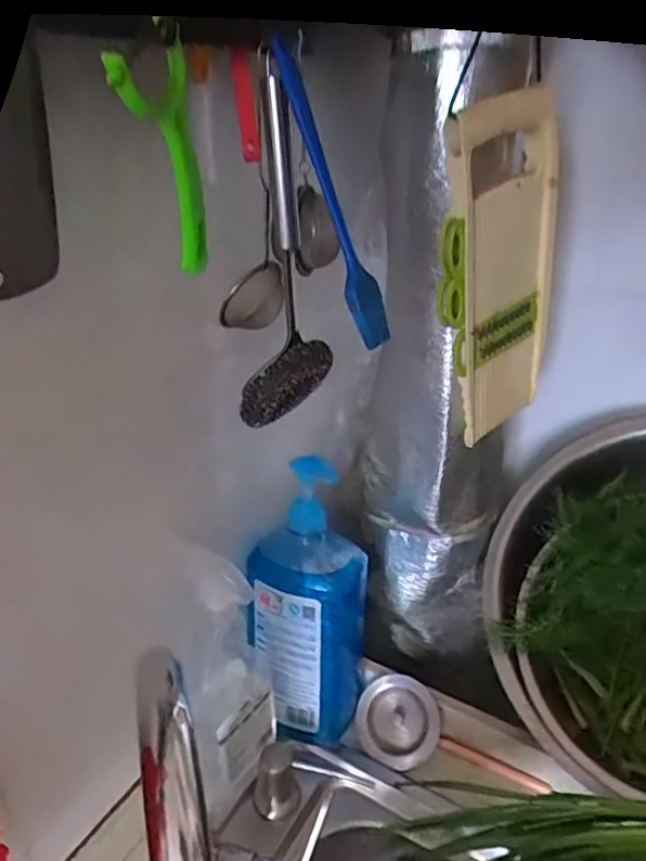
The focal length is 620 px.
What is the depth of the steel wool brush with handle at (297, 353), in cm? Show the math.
Edges: (269, 51), (245, 425)
Actual span parallel to the image plane ~ 26.4 cm
Apparent span = sqrt((269 - 245)**2 + (425 - 51)**2) = 375 px
Distance from the camera = focal length * actual span / apparent span = 620 * 26.4 / 375 = 43.6 cm
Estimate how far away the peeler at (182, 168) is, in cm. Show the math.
Edges: (168, 48), (200, 273)
Actual span parallel to the image plane ~ 12.5 cm
Apparent span = sqrt((200 - 168)**2 + (273 - 48)**2) = 227 px
Distance from the camera = focal length * actual span / apparent span = 620 * 12.5 / 227 = 34.1 cm
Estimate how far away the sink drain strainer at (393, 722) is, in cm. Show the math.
Edges: (397, 673), (397, 771)
Actual span parallel to the image plane ~ 9.8 cm
Apparent span = 771 - 673 = 98 px
Distance from the camera = focal length * actual span / apparent span = 620 * 9.8 / 98 = 62.0 cm
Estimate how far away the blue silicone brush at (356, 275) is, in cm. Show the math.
Edges: (276, 35), (380, 346)
Actual span parallel to the image plane ~ 21.8 cm
Apparent span = sqrt((380 - 276)**2 + (346 - 35)**2) = 328 px
Distance from the camera = focal length * actual span / apparent span = 620 * 21.8 / 328 = 41.2 cm
